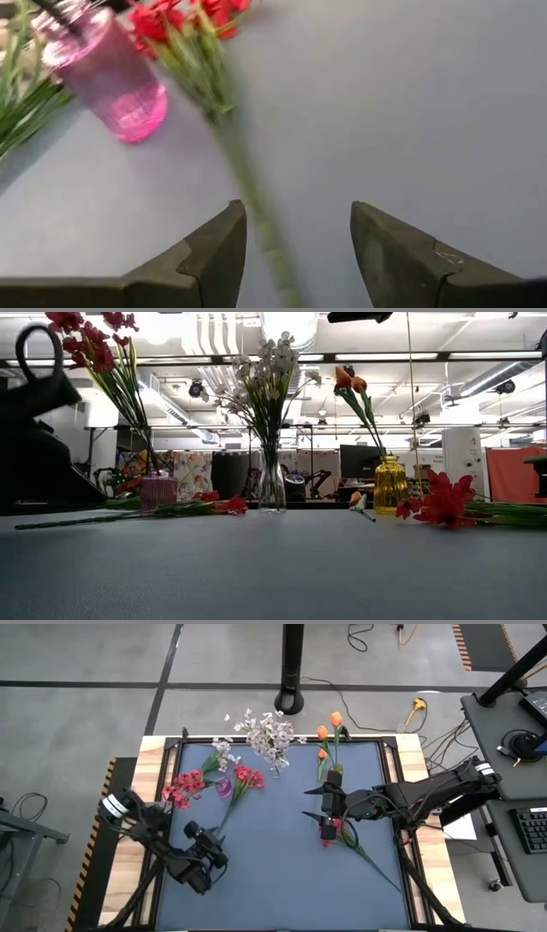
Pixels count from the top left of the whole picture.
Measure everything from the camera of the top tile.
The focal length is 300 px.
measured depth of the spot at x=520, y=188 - 12.3 centimeters
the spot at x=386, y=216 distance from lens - 9.1 centimeters
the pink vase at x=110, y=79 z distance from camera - 18.2 centimeters
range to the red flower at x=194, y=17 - 26.1 centimeters
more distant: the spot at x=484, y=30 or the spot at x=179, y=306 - the spot at x=484, y=30
